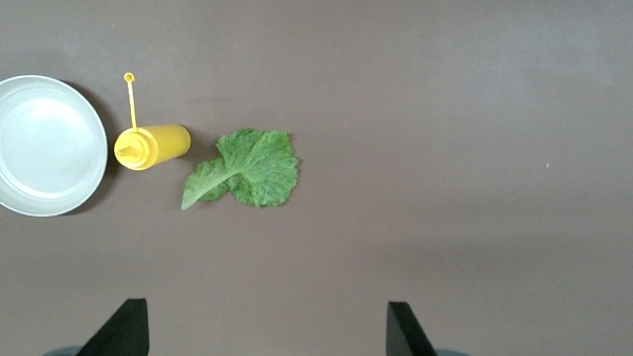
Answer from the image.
**Which lateral direction should the end effector move to get clear of the green lettuce leaf?
[a] left
[b] right**
b

**Direction to move the yellow squeeze bottle so it's aligned with the gripper (right/left, image frame)?
[a] left
[b] right**
b

**Would a 200mm forward shift leave the gripper's fingertips short of the green lettuce leaf?
[a] No
[b] Yes**
b

